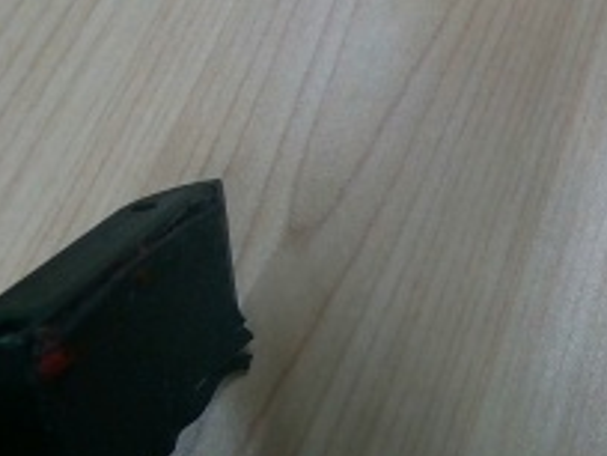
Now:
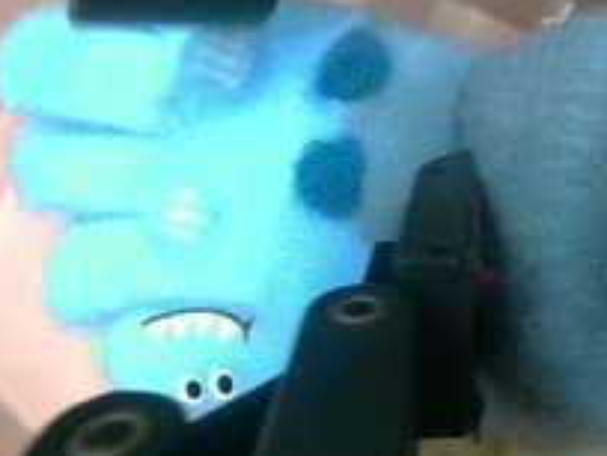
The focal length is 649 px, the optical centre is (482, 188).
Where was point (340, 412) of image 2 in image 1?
on the gripper
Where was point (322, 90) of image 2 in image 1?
out of view
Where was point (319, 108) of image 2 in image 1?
out of view
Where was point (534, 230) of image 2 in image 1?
moved
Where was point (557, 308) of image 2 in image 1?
moved
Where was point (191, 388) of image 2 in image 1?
out of view
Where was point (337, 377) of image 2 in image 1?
on the gripper
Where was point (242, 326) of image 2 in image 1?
out of view
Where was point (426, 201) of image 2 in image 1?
on the gripper
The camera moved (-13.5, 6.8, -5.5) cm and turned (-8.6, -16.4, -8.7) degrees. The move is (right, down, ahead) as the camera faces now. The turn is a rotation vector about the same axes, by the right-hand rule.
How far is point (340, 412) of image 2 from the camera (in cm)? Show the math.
Same point in image 1: it moves with the camera, so can't triangulate
Depth ≈ 5.5 cm
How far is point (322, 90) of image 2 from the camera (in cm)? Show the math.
Same point in image 1: out of view, so can't triangulate
Depth ≈ 10.2 cm
